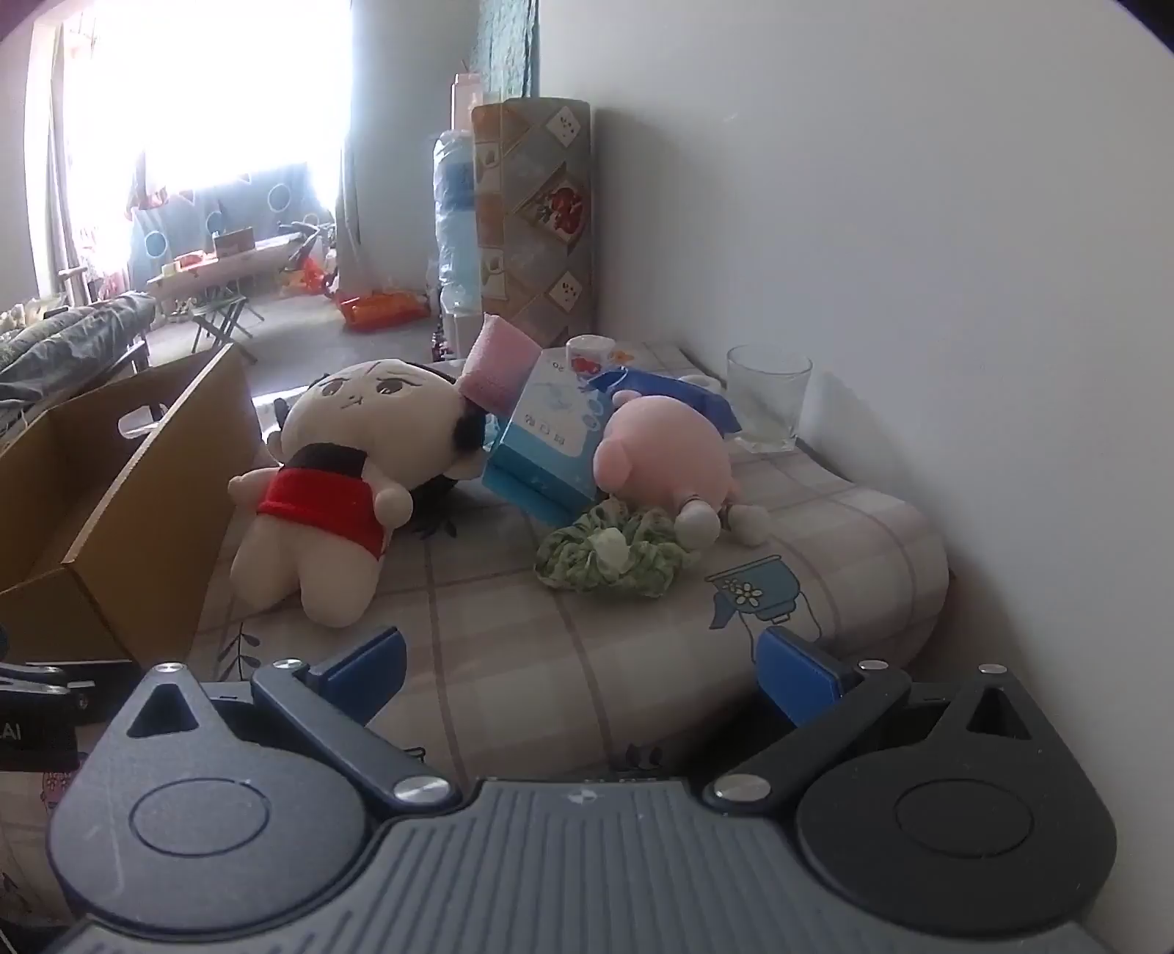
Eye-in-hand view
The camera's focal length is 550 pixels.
toward the plush doll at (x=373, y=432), the camera-relative depth direction for the cardboard box at (x=116, y=574): farther
To reach the horizontal middle of the picture, the cardboard box at (x=116, y=574) must slide right.
To reach the cardboard box at (x=116, y=574), the patterned cover at (x=527, y=680) would have to move horizontally in the image, toward the left.
